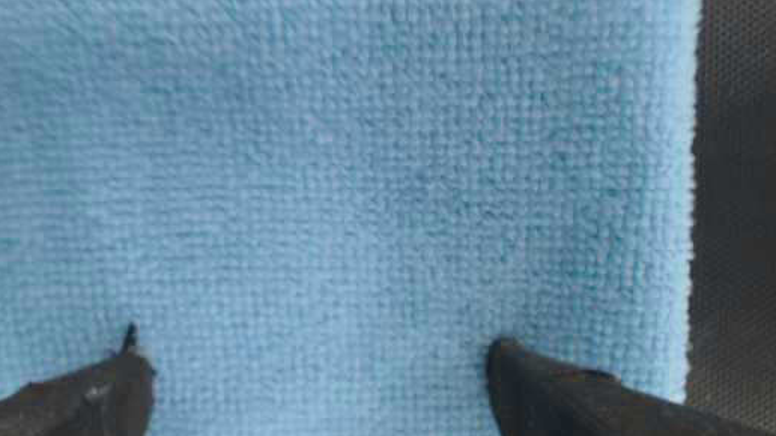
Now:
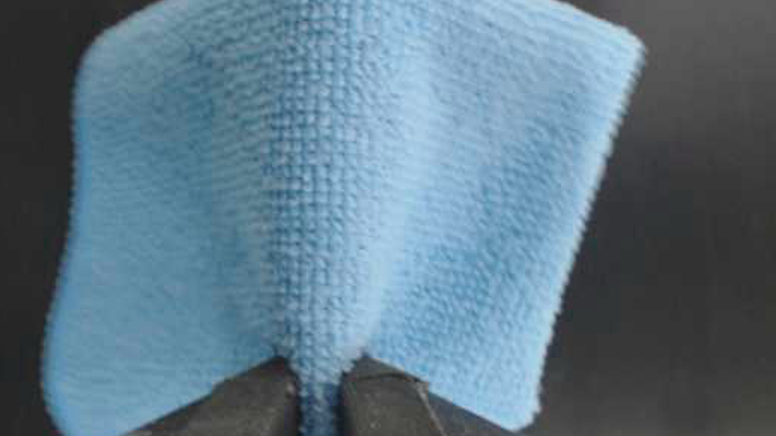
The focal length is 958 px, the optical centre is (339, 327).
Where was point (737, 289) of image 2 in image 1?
out of view
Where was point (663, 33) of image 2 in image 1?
out of view
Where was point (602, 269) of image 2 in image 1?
out of view
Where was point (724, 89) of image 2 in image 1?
out of view
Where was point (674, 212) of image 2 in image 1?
out of view
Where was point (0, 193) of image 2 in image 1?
out of view
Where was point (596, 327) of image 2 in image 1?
out of view
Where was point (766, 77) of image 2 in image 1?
out of view
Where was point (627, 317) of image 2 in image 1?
out of view
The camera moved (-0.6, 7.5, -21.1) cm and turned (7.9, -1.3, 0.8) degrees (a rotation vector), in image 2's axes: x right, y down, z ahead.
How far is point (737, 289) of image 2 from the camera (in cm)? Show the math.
Same point in image 1: out of view, so can't triangulate
Depth ≈ 33.5 cm
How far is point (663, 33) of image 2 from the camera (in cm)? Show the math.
Same point in image 1: out of view, so can't triangulate
Depth ≈ 32.0 cm
